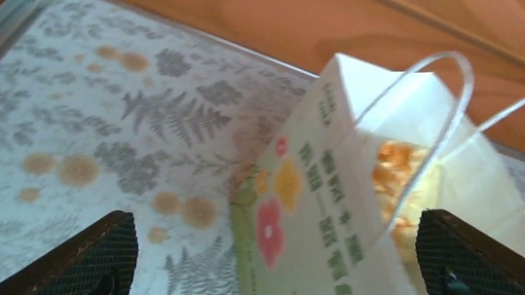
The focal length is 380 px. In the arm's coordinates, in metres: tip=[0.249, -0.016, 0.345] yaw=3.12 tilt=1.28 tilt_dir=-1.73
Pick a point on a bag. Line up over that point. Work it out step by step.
Bag: pixel (348, 226)
Going straight down, the gripper lands: below the picture
Error right in the picture ≈ 0.108 m
Error up in the picture ≈ 0.078 m
Picture right, in the arm's axes = (cos(yaw), sin(yaw)) = (cos(3.12), sin(3.12)) = (-1.000, 0.022)
Picture up, in the arm's axes = (-sin(yaw), cos(yaw)) = (-0.022, -1.000)
Move = error right * picture right + error up * picture up = 0.108 * (-1.000, 0.022) + 0.078 * (-0.022, -1.000) = (-0.110, -0.076) m
New position = tip + move = (0.249, -0.016) + (-0.110, -0.076) = (0.139, -0.092) m
Distance to move = sqrt((-0.110)^2 + (-0.076)^2) = 0.134 m
Already lined up (within 0.02 m)? 0.134 >= 0.02, so no
